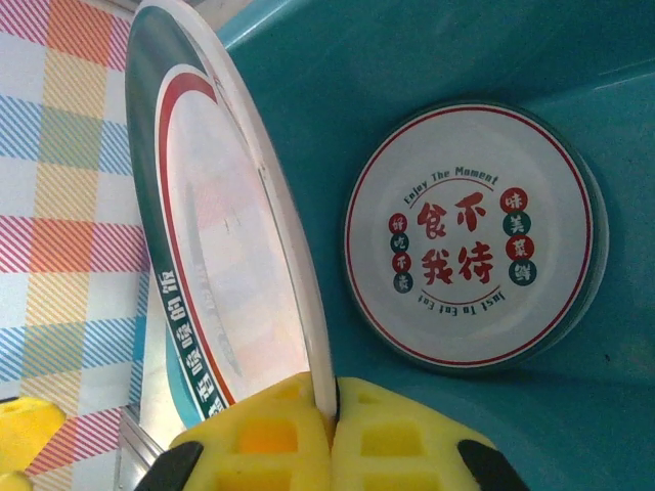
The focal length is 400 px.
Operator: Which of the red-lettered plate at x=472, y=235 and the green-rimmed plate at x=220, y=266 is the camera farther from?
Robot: The red-lettered plate
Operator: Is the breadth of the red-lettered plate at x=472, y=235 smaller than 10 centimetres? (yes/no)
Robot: No
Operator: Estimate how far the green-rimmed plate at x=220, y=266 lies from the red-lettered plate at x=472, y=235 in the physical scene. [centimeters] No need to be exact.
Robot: 17 centimetres
